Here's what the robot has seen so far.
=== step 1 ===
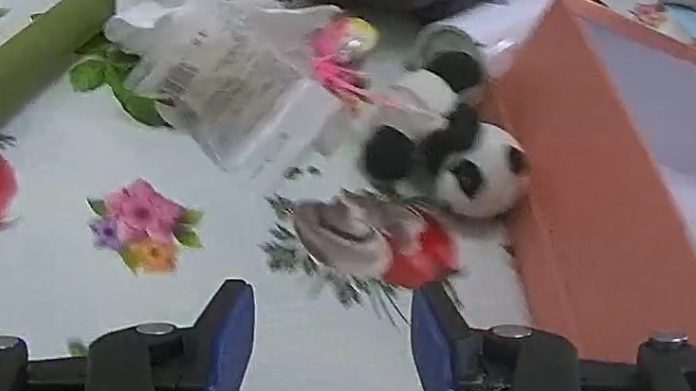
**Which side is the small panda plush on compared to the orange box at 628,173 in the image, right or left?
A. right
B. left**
B

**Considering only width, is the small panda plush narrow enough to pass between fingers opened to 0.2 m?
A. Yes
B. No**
A

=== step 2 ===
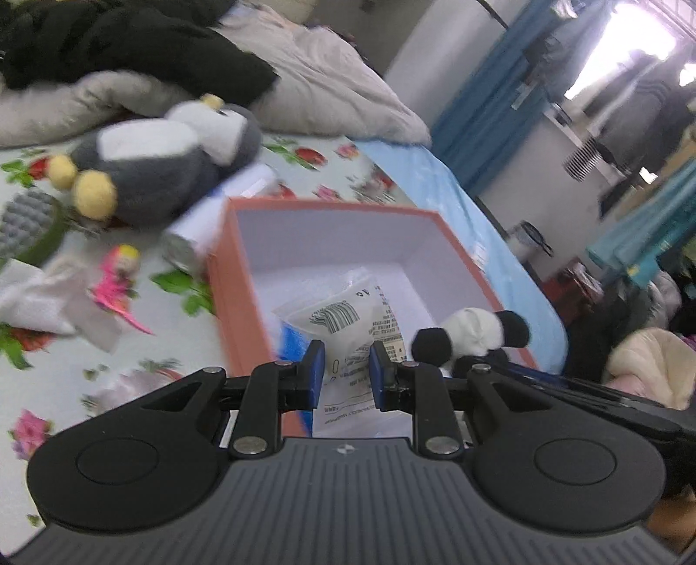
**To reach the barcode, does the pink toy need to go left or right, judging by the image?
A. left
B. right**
B

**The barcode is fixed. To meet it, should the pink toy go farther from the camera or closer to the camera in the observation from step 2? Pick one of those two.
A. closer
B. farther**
A

